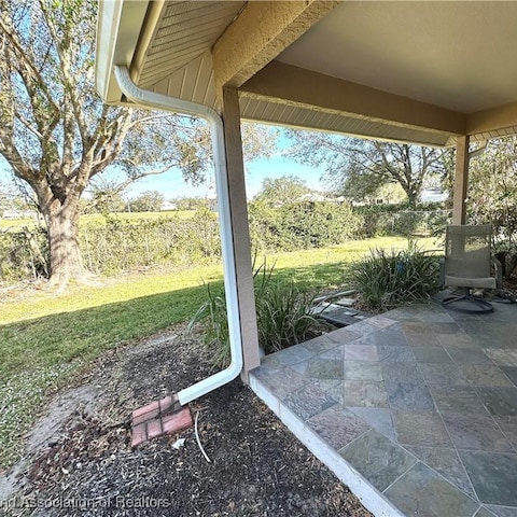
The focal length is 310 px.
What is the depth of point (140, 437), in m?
2.019
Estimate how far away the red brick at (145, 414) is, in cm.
222.5
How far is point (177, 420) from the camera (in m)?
2.102
